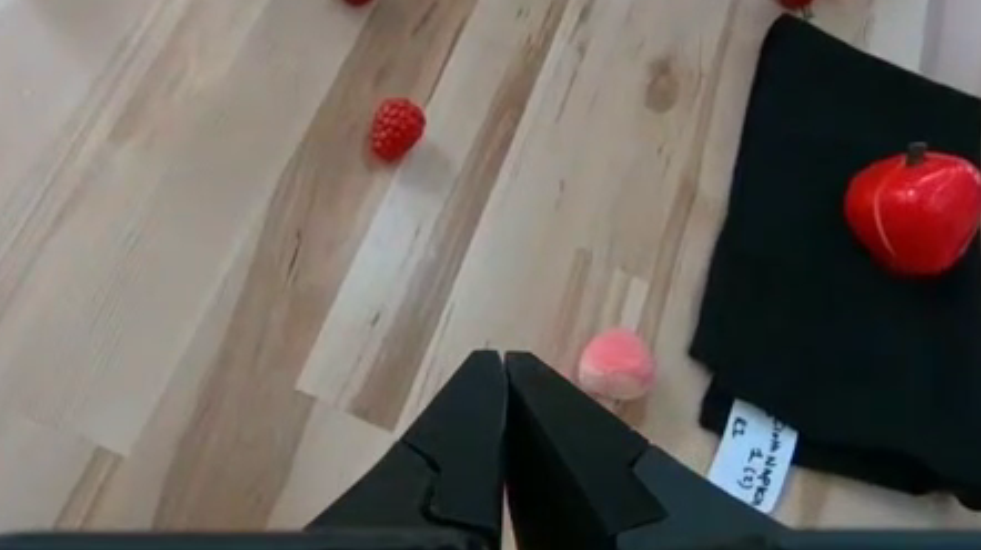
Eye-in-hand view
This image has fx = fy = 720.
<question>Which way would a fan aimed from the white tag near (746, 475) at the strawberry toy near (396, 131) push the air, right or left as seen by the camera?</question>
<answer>left</answer>
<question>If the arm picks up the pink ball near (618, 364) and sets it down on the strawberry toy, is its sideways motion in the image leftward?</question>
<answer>yes</answer>
